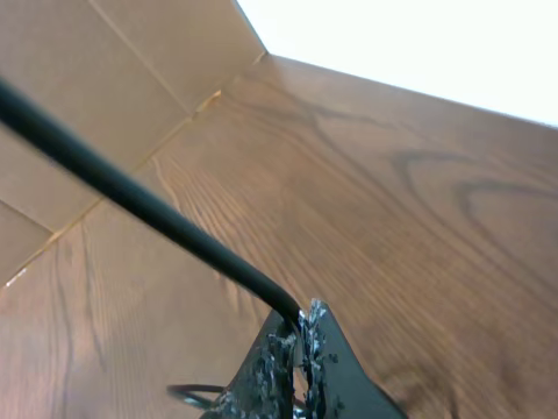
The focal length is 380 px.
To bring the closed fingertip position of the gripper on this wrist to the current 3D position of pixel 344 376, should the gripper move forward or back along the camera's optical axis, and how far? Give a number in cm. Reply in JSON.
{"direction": "back", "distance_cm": 3.4}

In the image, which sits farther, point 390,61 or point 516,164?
point 390,61

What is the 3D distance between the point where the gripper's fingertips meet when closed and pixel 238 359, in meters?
0.309

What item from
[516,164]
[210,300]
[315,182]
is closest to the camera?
[516,164]

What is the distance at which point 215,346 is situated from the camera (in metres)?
0.405

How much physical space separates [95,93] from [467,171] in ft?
2.226

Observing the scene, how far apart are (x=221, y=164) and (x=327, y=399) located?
1.950 feet

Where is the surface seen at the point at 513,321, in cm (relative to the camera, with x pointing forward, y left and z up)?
(26.8, -17.2, -8.2)

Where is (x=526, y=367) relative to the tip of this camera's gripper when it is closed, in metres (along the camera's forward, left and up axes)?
(0.153, -0.165, -0.073)

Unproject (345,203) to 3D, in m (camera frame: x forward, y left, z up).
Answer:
(0.431, -0.077, 0.007)

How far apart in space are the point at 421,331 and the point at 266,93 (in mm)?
533

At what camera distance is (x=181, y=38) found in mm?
756

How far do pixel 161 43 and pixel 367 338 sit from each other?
681 millimetres

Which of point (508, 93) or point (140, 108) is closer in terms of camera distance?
point (508, 93)

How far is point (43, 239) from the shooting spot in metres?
0.804

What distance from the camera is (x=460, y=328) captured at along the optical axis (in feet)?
0.934

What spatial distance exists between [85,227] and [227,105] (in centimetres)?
37.7

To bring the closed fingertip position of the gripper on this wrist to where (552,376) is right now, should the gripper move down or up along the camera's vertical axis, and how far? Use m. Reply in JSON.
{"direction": "down", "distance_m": 0.074}

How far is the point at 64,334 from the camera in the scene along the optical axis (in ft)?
1.881

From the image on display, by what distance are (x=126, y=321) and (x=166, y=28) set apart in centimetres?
55.1

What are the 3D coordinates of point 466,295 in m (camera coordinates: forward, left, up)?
(0.297, -0.151, -0.069)

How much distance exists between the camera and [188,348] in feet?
1.387

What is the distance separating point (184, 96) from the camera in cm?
80.5

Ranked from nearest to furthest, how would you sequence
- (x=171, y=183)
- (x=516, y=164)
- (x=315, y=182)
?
(x=516, y=164), (x=315, y=182), (x=171, y=183)

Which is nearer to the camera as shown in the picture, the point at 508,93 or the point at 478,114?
the point at 508,93

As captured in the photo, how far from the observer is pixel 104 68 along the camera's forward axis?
721 millimetres

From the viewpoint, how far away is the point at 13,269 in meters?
0.804
